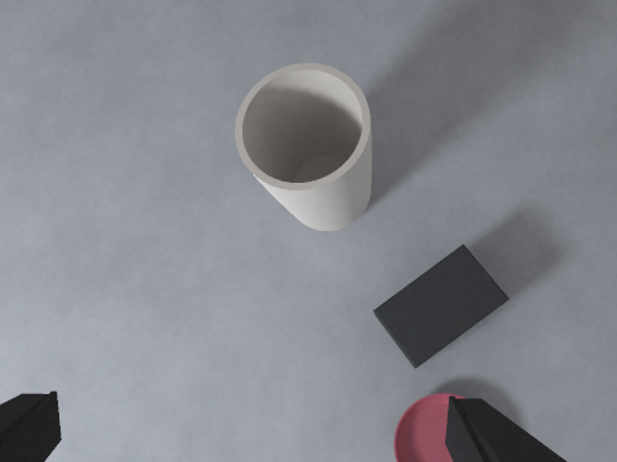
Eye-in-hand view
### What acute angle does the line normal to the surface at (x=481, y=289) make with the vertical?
roughly 0 degrees

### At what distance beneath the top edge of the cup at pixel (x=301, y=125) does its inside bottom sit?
roughly 11.5 centimeters

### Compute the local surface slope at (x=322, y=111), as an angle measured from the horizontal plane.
roughly 87 degrees

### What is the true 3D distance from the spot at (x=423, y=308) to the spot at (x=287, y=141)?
roughly 15.7 centimeters

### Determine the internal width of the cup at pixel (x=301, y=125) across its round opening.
roughly 7.3 centimeters

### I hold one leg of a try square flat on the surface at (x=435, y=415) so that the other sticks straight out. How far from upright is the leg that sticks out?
roughly 0 degrees

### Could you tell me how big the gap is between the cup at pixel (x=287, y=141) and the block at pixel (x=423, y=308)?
roughly 6.7 centimeters

